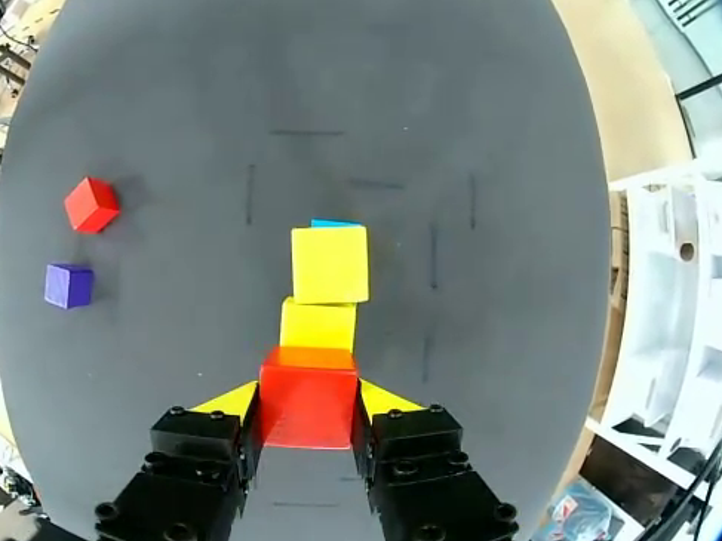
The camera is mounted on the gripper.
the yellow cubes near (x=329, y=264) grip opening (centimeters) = 3.0
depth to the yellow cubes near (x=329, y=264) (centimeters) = 12.3
